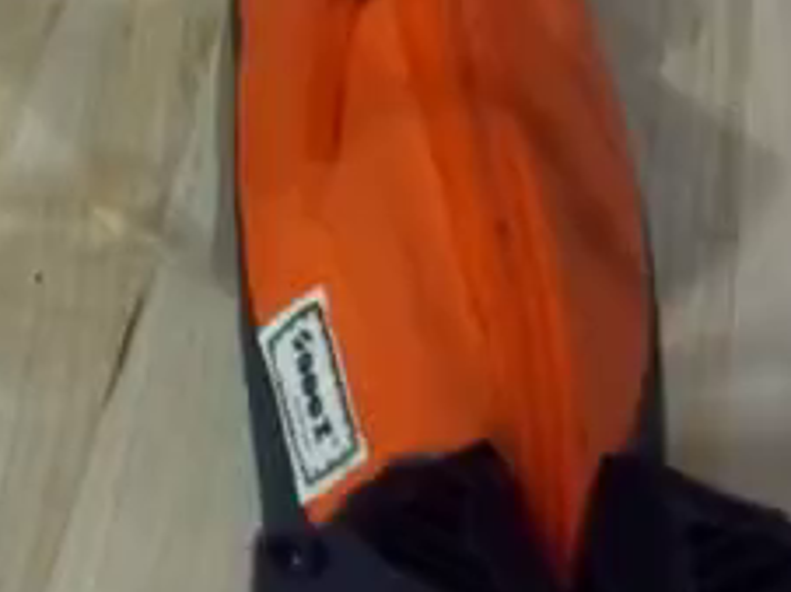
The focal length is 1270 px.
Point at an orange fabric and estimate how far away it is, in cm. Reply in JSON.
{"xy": [439, 190], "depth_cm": 19.9}
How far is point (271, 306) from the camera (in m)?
0.22
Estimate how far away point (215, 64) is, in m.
0.34
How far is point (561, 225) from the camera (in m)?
0.20
